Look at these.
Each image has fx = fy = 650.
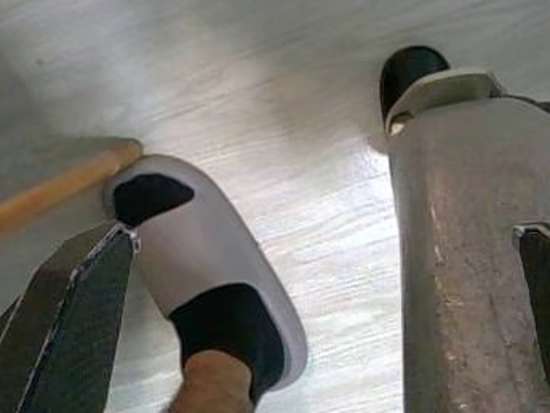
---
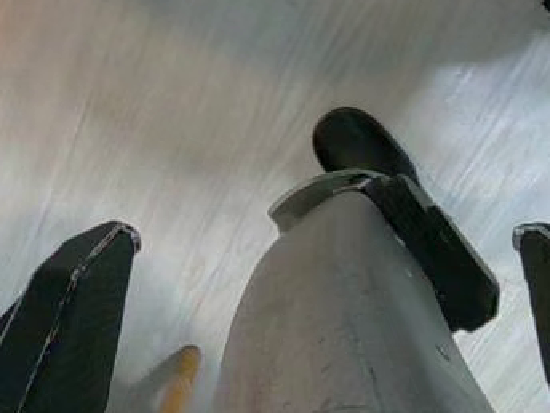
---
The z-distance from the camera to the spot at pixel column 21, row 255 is 67.8 centimeters.
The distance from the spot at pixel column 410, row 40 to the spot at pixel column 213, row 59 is 17.7 centimeters.
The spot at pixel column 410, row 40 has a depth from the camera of 56.7 centimeters.
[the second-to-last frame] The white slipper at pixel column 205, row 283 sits 60.5 centimeters from the camera.
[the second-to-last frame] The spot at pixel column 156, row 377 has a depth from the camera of 74.3 centimeters.
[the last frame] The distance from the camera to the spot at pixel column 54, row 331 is 7.9 centimeters.
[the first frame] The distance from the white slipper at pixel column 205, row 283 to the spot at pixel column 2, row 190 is 23.5 centimeters.
